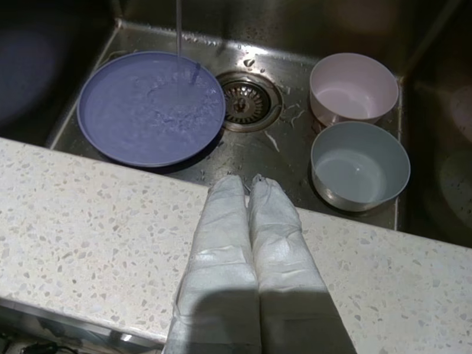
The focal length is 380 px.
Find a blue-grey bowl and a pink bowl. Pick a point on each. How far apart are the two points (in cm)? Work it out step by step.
Blue-grey bowl: pixel (359, 166), depth: about 51.8 cm
Pink bowl: pixel (354, 89), depth: about 56.3 cm
Gap in the image plane: about 12.0 cm
Depth gap = 56.3 - 51.8 = 4.5 cm
Straight-line distance = sqrt(gap in the image plane^2 + depth gap^2) = sqrt(12.0^2 + 4.5^2) = 12.8 cm
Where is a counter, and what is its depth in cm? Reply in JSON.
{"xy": [6, 208], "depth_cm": 24.1}
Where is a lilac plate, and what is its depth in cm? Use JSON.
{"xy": [151, 106], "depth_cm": 54.3}
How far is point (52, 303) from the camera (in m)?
0.214
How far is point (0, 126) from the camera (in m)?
0.446
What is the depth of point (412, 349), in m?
0.203
